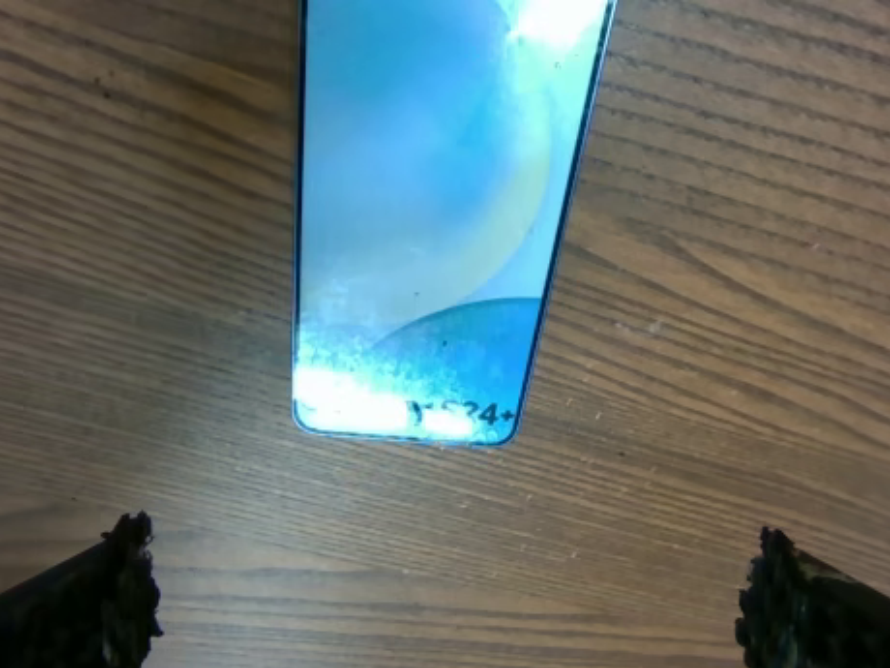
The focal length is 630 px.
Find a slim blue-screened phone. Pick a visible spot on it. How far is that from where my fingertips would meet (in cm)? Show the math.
Where the fingertips would meet: pixel (451, 572), depth: about 9.5 cm
Slim blue-screened phone: pixel (445, 95), depth: about 16.0 cm
Ahead = object depth - fingertip depth = 16.0 - 9.5 = 6.5 cm
Right of the fingertips: about -0.2 cm
Down from the fingertips: about -9.8 cm
Straight-line distance = sqrt(ahead^2 + right^2 + down^2) = sqrt(6.5^2 + (-0.2)^2 + (-9.8)^2) = 11.8 cm
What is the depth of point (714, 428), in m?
0.23
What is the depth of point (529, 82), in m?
0.16
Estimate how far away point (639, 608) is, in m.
0.28
